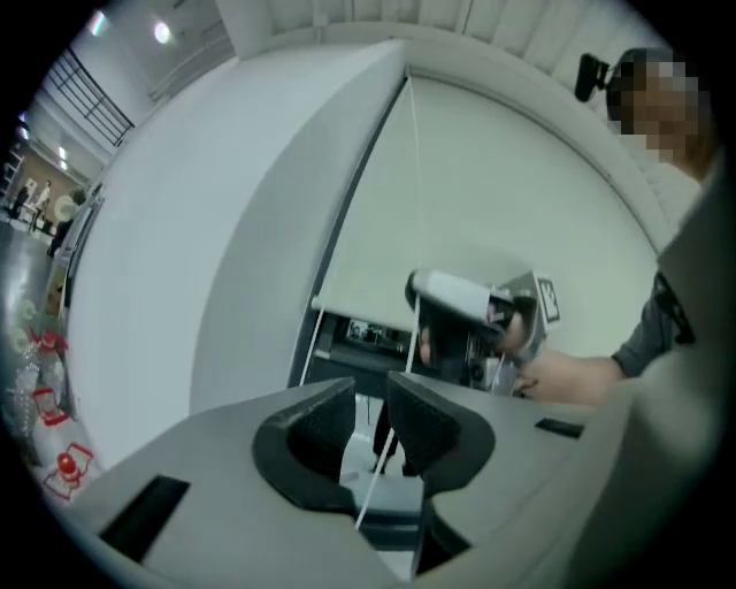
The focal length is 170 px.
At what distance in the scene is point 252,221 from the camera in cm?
16.3

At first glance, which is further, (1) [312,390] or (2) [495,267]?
(2) [495,267]

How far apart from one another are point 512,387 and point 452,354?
7.5 centimetres

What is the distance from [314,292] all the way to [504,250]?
451 mm

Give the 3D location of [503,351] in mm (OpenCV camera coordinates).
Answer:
(140, 60, 146)

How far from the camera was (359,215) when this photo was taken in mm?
367

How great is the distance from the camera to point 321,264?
36.7 centimetres

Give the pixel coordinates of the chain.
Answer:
[375,477]

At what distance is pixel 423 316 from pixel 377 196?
1.053 ft

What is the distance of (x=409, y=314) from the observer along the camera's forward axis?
0.32 m

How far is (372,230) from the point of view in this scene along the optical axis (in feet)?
1.18

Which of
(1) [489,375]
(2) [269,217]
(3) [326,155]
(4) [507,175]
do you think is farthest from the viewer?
(4) [507,175]

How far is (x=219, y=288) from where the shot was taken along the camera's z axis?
14.3 cm

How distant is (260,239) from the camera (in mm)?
185

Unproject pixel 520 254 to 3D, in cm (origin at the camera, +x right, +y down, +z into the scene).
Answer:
(38.3, -9.5, 34.3)

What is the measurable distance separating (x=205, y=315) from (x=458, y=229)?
46.0cm

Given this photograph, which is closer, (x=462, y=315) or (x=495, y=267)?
(x=462, y=315)

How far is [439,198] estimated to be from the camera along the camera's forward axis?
1.223ft
